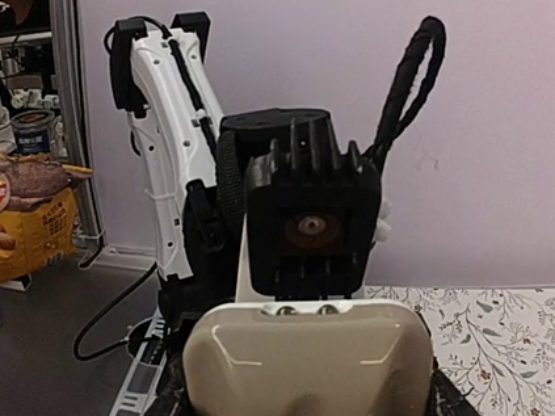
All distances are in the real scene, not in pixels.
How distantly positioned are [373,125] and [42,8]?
648 millimetres

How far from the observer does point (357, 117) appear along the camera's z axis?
64.6 cm

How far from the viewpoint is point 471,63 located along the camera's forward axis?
589 mm

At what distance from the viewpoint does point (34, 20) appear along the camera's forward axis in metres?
0.73

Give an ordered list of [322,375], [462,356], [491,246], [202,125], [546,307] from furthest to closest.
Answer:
[491,246]
[546,307]
[462,356]
[202,125]
[322,375]

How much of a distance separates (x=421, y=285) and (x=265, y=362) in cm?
76.0

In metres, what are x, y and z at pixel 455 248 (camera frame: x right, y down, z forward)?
(0.311, 0.076, 0.743)

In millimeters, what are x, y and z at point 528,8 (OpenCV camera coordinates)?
(365, -285, 535)

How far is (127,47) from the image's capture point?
1.267ft

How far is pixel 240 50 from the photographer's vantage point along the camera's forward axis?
61.7 centimetres

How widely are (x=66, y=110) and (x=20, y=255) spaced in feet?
0.80

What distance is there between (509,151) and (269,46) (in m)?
0.41

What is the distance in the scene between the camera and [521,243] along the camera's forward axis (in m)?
0.73

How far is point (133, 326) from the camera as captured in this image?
63.6cm

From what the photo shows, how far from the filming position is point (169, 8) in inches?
23.37

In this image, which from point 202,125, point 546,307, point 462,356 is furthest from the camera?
point 546,307

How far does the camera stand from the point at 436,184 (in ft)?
2.26

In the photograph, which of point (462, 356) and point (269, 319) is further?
point (462, 356)

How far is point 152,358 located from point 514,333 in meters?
0.53

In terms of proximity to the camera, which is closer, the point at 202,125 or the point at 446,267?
the point at 202,125

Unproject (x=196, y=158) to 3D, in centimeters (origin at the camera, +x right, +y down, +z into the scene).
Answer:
(-6.0, -3.6, 32.5)

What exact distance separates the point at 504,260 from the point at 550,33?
0.41 m

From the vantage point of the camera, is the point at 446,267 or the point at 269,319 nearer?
the point at 269,319
